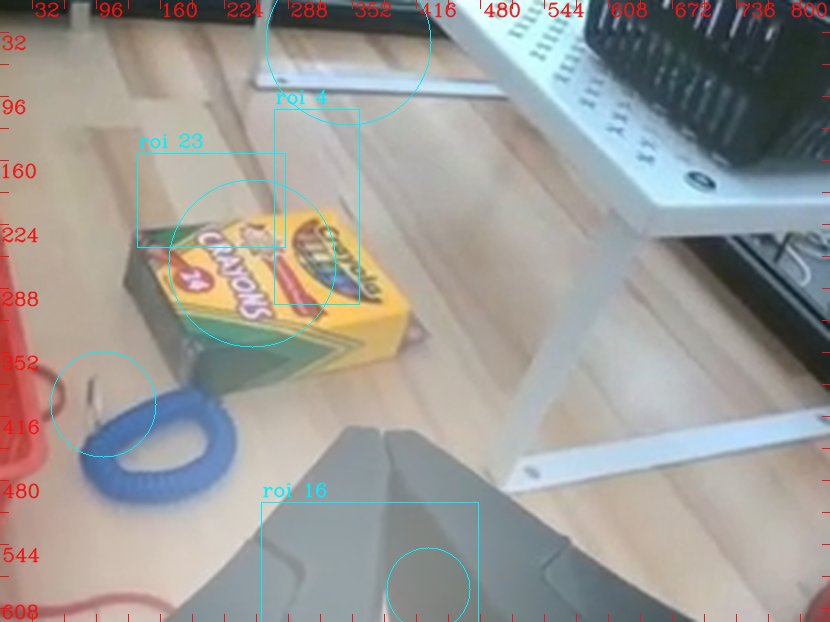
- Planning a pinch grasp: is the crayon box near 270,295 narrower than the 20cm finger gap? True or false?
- True.
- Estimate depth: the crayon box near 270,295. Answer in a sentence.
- The camera is 35.6cm from the crayon box near 270,295.
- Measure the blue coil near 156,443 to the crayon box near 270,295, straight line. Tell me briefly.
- approx 7.4cm
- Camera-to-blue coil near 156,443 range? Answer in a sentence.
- It's about 32.1cm away.
